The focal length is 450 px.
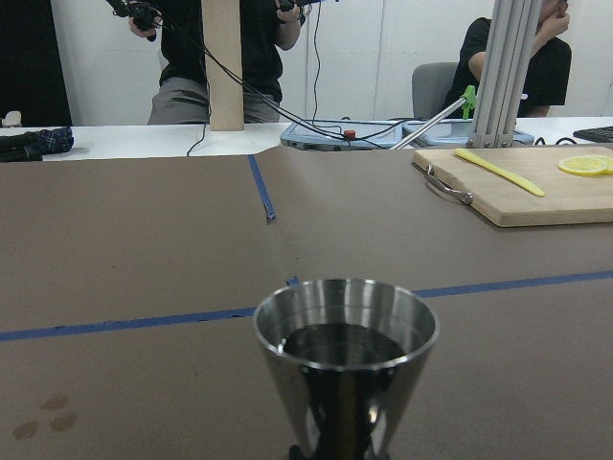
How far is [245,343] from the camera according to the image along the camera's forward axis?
293mm

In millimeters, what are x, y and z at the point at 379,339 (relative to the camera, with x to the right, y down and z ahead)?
(21, 31, 127)

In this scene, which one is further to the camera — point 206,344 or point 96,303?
point 96,303

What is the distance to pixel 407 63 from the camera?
8.565 ft

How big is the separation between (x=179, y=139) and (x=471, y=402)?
1052 millimetres

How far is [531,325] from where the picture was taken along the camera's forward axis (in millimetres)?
319

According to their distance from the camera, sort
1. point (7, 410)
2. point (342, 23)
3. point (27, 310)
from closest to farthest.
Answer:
point (7, 410), point (27, 310), point (342, 23)

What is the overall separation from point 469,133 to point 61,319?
2.143ft

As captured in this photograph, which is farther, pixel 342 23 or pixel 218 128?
pixel 342 23

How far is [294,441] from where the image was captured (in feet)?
0.745

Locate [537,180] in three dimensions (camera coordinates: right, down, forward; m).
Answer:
(0.286, -0.064, 0.552)

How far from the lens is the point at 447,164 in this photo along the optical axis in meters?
0.597

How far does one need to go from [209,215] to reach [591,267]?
0.370 m

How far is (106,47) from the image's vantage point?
220.3 centimetres

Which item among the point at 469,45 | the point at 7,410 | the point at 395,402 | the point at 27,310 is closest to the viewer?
the point at 395,402

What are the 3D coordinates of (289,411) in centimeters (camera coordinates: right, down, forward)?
(-0.4, 4.6, 11.4)

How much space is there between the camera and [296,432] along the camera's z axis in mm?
116

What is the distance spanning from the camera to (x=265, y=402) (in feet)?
0.819

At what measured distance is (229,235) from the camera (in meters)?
0.437

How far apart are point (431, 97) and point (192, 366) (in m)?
1.904

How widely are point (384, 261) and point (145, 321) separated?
0.205 metres

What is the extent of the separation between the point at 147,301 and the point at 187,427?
0.417 feet

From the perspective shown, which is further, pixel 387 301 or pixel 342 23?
pixel 342 23
